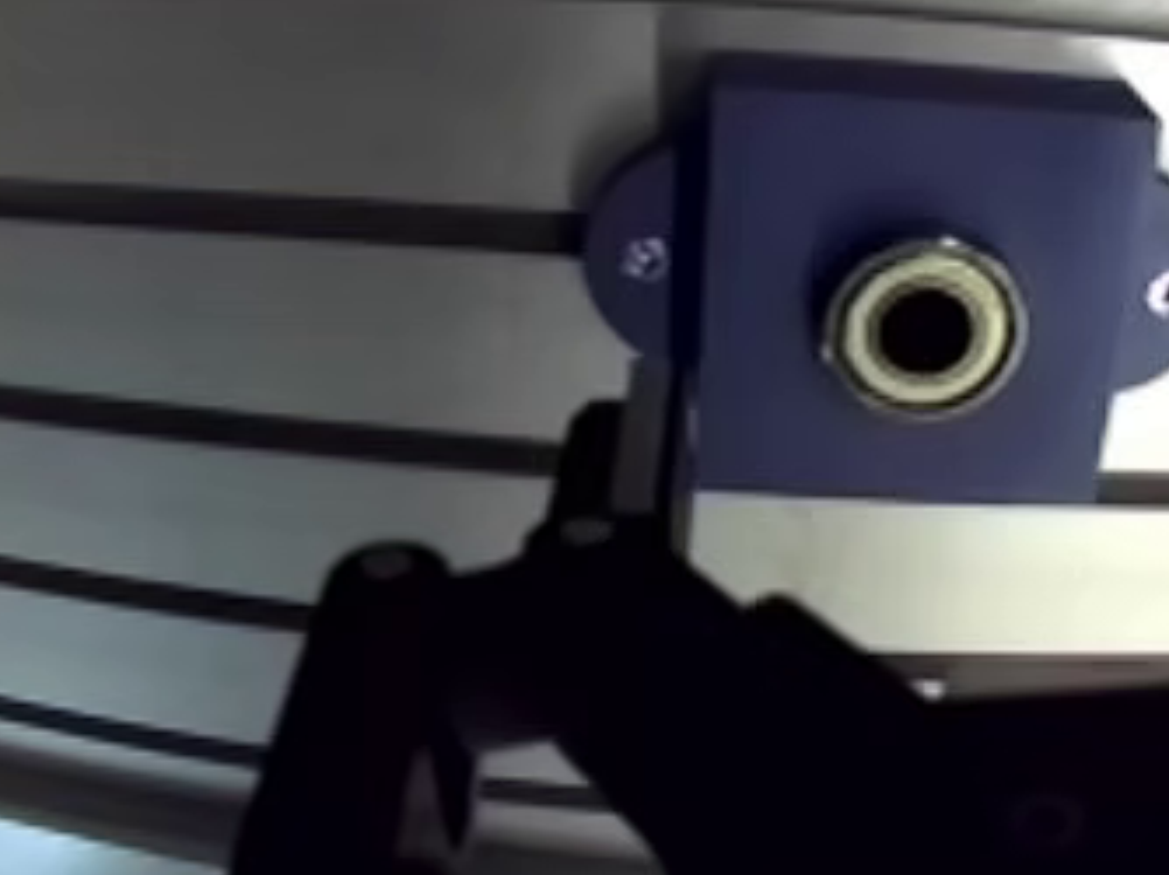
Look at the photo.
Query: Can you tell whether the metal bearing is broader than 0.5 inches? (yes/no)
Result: Yes
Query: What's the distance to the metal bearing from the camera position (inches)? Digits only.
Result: 9
